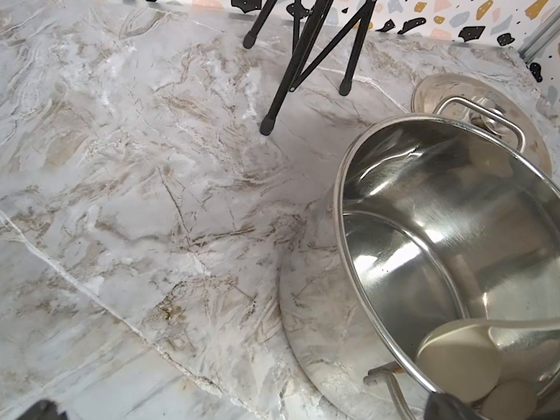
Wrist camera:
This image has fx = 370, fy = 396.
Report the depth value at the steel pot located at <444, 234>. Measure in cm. 45.9cm
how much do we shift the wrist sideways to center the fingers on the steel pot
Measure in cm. Right: 24.7cm
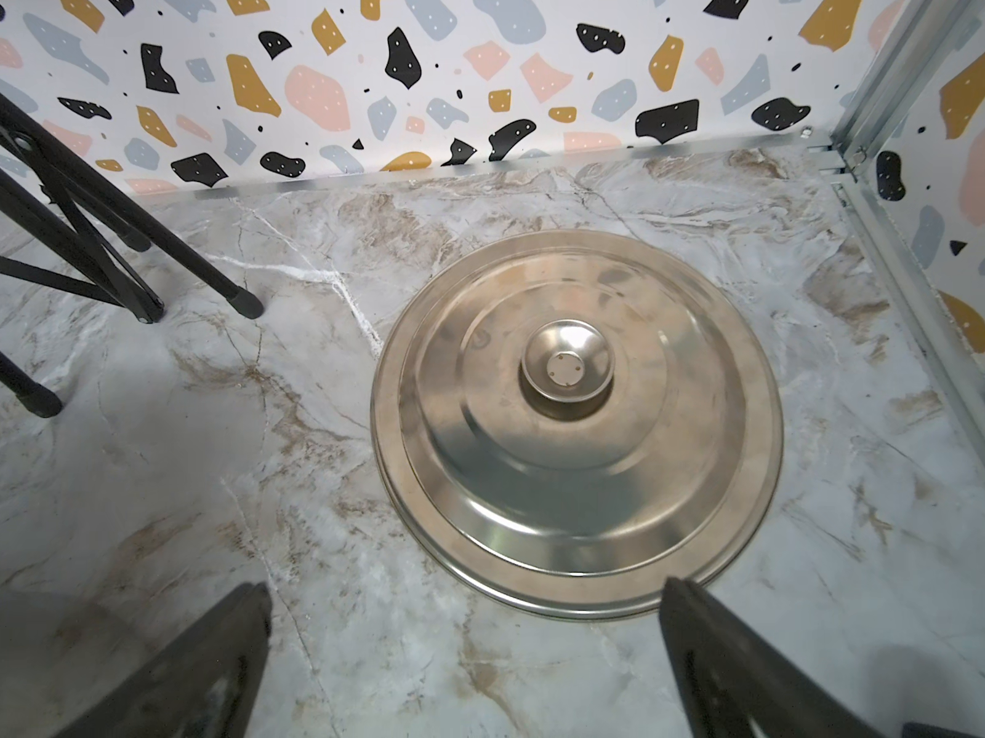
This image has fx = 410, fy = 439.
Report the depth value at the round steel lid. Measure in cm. 25.4cm
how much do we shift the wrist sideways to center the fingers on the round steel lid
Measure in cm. Right: 6.5cm
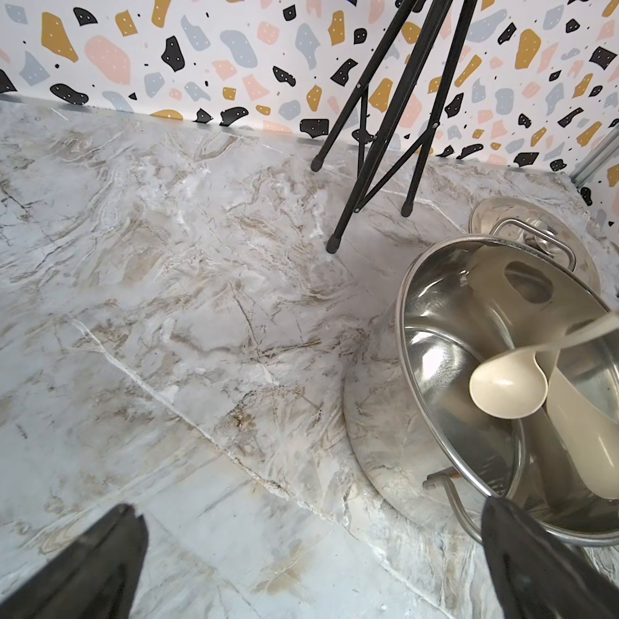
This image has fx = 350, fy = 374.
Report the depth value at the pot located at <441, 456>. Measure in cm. 24.2cm
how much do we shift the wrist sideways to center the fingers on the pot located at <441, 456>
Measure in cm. Right: 8.9cm
